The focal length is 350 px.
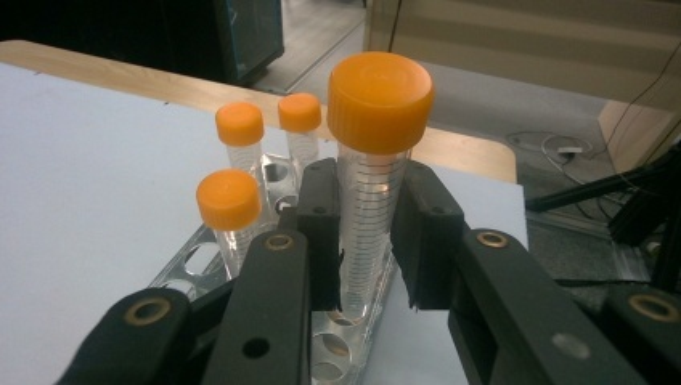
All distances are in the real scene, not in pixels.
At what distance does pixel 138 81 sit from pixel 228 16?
1174 millimetres

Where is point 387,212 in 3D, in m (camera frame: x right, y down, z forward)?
(0.012, 0.005, 0.090)

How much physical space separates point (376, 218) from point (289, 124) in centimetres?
9.5

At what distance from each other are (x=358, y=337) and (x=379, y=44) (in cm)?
145.8

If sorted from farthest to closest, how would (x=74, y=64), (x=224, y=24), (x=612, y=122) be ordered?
1. (x=612, y=122)
2. (x=224, y=24)
3. (x=74, y=64)

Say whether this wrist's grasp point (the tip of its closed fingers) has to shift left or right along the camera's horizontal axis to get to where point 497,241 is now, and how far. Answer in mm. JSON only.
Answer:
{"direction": "right", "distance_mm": 24}

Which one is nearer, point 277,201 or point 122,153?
point 277,201

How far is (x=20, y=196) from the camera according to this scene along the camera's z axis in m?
0.291

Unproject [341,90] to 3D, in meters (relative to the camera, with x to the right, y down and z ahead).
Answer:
(0.000, -0.019, 0.066)

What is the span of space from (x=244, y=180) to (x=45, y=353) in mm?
186

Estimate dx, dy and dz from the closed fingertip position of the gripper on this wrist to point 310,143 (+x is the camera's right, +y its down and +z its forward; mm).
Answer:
(-24, -32, 69)

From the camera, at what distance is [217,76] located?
1565mm

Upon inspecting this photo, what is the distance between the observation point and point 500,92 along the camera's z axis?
2030 millimetres

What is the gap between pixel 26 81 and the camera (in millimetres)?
434

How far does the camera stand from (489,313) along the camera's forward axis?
6.1 centimetres

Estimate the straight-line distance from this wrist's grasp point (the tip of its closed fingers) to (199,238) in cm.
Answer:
10.3

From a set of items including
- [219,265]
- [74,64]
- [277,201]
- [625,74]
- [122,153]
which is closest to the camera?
[219,265]

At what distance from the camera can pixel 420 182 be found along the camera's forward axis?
90mm

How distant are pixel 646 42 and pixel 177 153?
1.409m

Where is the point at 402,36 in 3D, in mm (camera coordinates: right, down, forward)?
(242, -610, 1356)

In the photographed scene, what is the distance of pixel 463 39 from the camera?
1.287 m

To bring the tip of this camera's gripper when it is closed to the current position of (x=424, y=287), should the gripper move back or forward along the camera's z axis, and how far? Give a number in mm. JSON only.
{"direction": "back", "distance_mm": 30}

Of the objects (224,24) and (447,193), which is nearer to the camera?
(447,193)

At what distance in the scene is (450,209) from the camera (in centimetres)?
7.8

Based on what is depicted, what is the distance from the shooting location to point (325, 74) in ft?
6.779

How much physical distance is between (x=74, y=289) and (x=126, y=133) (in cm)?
18.9

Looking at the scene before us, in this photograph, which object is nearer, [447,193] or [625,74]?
[447,193]
